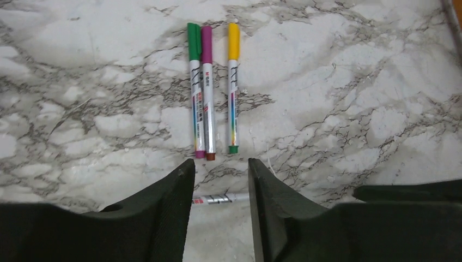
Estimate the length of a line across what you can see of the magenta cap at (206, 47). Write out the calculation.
Real span ≈ 4.0 cm
Opposite edges: (206, 25), (206, 63)
Span in the image = 63 − 25 = 38 px
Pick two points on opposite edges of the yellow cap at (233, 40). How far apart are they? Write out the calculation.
Real span ≈ 4.1 cm
Opposite edges: (233, 23), (233, 59)
Span in the image = 59 − 23 = 36 px
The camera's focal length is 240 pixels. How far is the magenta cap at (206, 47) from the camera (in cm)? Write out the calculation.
Depth = focal length × real span / span in the image = 240 × 4.0 / 38 = 25.3 cm
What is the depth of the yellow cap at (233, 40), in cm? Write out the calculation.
Depth = focal length × real span / span in the image = 240 × 4.1 / 36 = 27.3 cm
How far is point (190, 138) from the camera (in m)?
0.240
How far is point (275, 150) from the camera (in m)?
0.266
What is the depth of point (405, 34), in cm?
35.3
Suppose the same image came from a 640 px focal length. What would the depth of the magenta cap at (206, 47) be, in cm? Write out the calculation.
Depth = focal length × real span / span in the image = 640 × 4.0 / 38 = 67.4 cm
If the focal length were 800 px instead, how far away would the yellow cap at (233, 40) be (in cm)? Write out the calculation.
Depth = focal length × real span / span in the image = 800 × 4.1 / 36 = 91.1 cm
